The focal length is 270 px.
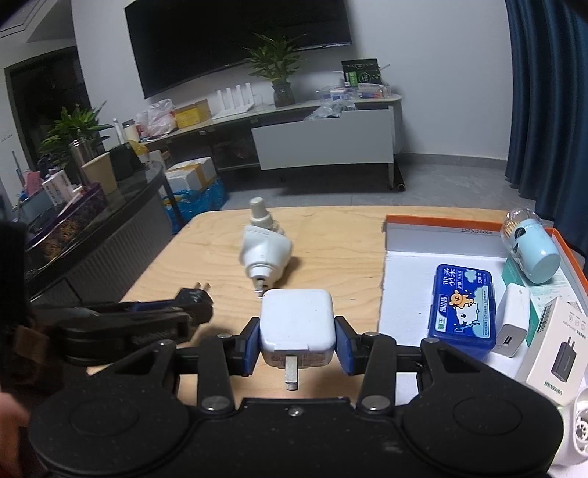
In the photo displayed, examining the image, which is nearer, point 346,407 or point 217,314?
point 346,407

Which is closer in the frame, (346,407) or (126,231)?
(346,407)

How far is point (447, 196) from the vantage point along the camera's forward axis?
3.717 feet

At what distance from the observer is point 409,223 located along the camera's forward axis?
287mm

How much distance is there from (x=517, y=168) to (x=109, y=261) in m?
1.737

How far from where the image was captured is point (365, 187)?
1.298m

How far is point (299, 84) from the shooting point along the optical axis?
51.82 inches

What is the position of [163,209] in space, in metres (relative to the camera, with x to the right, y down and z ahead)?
(-0.404, -0.150, 0.755)

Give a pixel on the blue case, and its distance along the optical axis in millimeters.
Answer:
(465,309), 192 millimeters

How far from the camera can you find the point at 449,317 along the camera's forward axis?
0.626 feet

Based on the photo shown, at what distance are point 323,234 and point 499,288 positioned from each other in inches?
9.29

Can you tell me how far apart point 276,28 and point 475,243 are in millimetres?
1455

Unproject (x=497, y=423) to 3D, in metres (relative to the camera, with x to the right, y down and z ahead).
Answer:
(0.044, 0.036, 0.040)

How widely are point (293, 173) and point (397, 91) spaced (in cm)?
78.2

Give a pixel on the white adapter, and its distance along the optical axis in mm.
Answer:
(297, 324), 127 mm

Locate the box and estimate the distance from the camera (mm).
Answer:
(404, 287), 269 mm

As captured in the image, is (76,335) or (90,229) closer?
(76,335)

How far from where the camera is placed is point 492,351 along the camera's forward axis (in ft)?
0.604

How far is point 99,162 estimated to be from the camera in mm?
556

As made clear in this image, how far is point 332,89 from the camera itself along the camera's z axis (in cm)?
113.7
